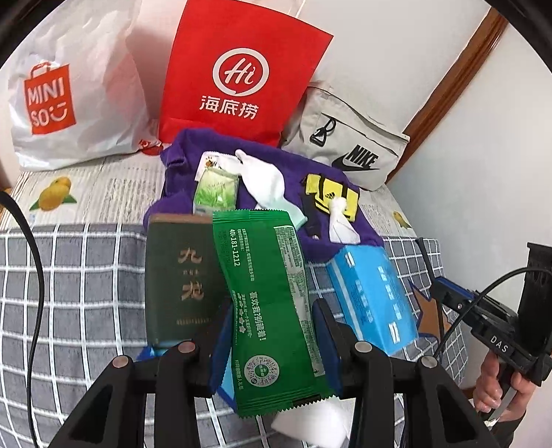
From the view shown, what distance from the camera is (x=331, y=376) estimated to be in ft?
0.23

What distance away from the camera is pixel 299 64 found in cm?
29.7

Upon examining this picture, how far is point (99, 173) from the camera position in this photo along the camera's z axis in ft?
0.86

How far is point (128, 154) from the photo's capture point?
1.017 ft

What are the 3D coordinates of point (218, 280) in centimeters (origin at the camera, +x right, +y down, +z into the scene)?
(-4.9, 4.7, 18.4)

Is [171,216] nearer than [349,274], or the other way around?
[171,216]

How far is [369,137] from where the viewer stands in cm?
45.2

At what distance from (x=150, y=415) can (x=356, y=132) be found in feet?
1.83

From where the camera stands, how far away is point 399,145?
0.51 m

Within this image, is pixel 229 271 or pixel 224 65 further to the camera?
pixel 224 65

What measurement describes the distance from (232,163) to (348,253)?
0.21 m

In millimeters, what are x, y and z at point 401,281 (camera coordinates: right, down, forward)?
(249, 108, 388)

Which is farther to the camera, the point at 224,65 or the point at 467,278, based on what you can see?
the point at 467,278

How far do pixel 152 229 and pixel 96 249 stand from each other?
0.09 m

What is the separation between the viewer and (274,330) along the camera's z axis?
10.6 cm

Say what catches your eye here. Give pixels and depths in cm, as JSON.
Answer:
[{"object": "purple towel", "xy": [295, 176], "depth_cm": 43.5}, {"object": "flat green sachet", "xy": [268, 304], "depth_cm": 11.5}, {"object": "folded yellow cloth", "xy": [332, 196], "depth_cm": 41.2}, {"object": "small green packet", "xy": [214, 191], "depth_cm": 28.5}, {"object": "white sock", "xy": [266, 184], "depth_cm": 29.8}, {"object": "dark green box", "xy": [179, 281], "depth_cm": 16.9}]

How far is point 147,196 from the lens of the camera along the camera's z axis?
0.915 feet

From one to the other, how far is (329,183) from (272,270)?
32.8 centimetres
